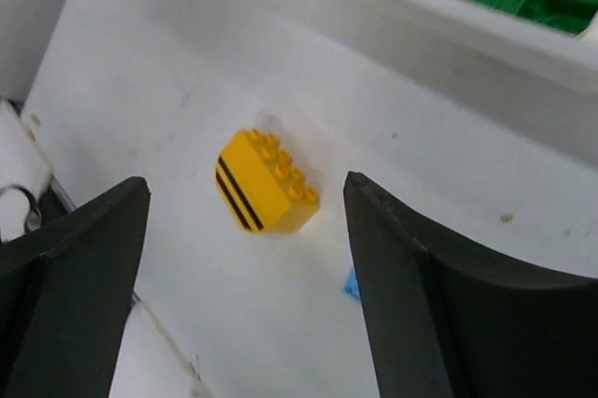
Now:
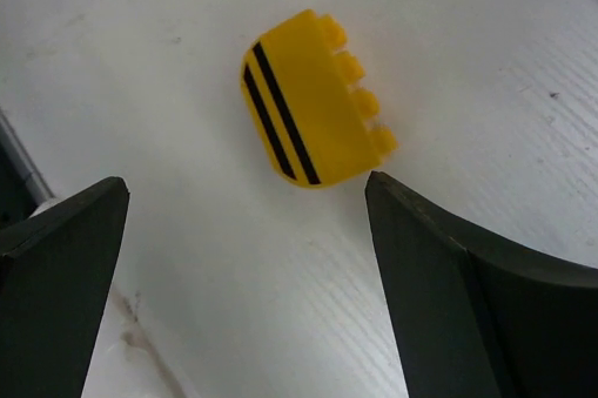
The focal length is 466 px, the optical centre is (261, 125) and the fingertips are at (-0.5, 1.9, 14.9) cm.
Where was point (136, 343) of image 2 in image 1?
[201, 395]
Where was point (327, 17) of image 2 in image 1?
[253, 130]
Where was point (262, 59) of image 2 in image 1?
[223, 164]
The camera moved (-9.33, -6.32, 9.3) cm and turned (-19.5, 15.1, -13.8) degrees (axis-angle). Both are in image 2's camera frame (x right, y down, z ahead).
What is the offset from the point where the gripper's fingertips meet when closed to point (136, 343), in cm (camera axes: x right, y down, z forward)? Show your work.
In image 1: (201, 395)
Lens distortion: small
Corrected for the turn = (201, 395) rotated by (19.5, -15.1, 13.8) degrees = (41, 191)
Disparity in y = 191 - 343 = -152 px
Pixels from centre = 191 - 125 = 66 px
Depth = (focal length * move down - pixels from centre * move ahead) / disparity = (466 * (-6.32) - 66 * 9.3) / (-152) = (-2945.12 - 613.8) / (-152) = -3558.92 / (-152) = 23.4 cm
Right of the camera ~ -6.3 cm
Down from the camera ~ 11.1 cm
Offset = (right, down, depth) - fingertips = (-6.3, 11.1, 23.4) - (-0.5, 1.9, 14.9) = (-5.8, 9.2, 8.5) cm
Would closing now pinch that exact spot? no
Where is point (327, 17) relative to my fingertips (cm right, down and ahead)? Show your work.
In image 1: (253, 130)
Lens distortion: small
Corrected for the turn = (253, 130) rotated by (19.5, -15.1, 13.8) degrees = (142, -55)
Disparity in x = 142 - 327 = -185 px
Pixels from centre = 142 - 261 = -119 px
Depth = (focal length * move right - pixels from centre * move ahead) / disparity = (466 * (-9.33) - (-119) * 9.3) / (-185) = (-4347.78 - (-1106.7)) / (-185) = -3241.08 / (-185) = 17.5 cm
Right of the camera = (x - centre x) * depth / focal length = (327 - 261) * 17.5 / 466 = 2.5 cm
Down from the camera = (y - centre y) * depth / focal length = (17 - 125) * 17.5 / 466 = -4.1 cm
Offset = (right, down, depth) - fingertips = (2.5, -4.1, 17.5) - (-0.5, 1.9, 14.9) = (3.0, -6.0, 2.6) cm
Would closing now pinch that exact spot? no
